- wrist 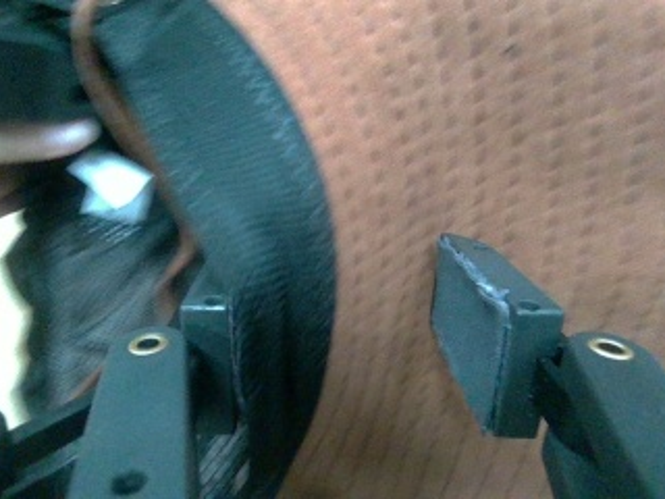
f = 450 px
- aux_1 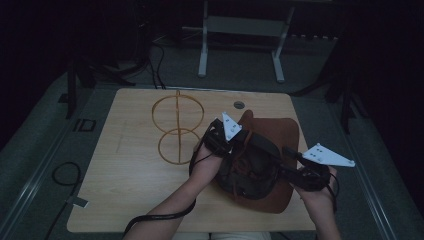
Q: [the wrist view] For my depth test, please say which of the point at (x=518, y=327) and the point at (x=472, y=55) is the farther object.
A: point at (x=472, y=55)
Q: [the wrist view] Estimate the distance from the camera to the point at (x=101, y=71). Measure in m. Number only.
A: 0.137
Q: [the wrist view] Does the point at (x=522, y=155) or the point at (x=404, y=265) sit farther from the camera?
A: point at (x=522, y=155)
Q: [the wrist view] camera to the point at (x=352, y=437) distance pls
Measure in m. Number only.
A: 0.140
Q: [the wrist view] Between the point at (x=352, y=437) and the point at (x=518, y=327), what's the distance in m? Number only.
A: 0.084
